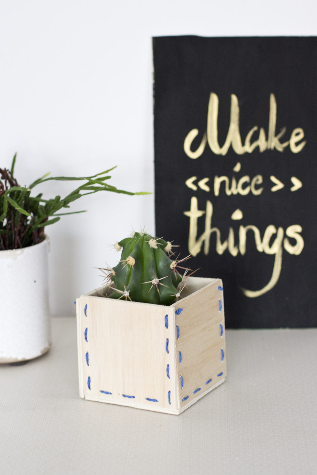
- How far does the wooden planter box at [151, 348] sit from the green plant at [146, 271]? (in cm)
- approx 6.5 cm
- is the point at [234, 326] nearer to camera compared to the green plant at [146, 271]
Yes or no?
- no
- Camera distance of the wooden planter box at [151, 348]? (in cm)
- Somewhere near 60.1 cm.
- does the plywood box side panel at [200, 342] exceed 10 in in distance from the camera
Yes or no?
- yes
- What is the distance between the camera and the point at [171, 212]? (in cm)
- That's 77.1 cm.
